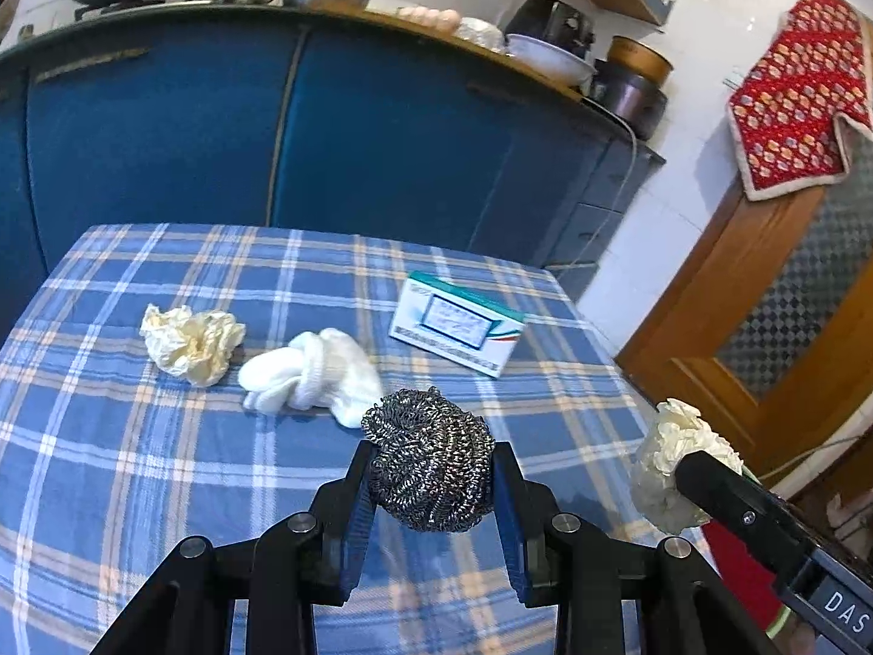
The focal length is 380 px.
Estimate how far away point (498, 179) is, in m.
0.739
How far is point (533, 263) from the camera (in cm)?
108.3
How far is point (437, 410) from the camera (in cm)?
11.2
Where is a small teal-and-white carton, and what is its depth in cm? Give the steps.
Pixel: (441, 319)
Opposite edges: (398, 301), (514, 346)
Size in the image = √((514 − 398)² + (346 − 301)²) = 124 px
True size ≈ 8.8 cm
Distance = focal length × true size / size in the image = 380 × 8.8 / 124 = 27.0 cm
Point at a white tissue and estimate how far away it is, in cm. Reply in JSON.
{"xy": [188, 346], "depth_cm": 17.2}
